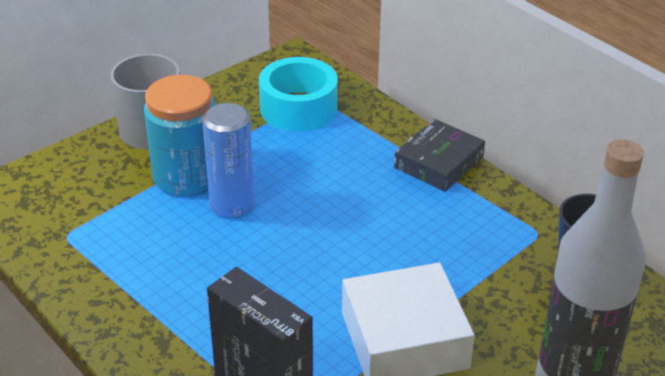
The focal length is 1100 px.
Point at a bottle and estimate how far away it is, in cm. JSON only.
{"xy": [597, 276], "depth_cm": 95.4}
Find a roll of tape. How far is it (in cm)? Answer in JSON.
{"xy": [298, 81], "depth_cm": 148.4}
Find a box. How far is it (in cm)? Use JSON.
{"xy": [439, 154], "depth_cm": 134.7}
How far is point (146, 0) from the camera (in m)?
1.499
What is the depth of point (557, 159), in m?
1.541
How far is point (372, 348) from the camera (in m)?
1.071
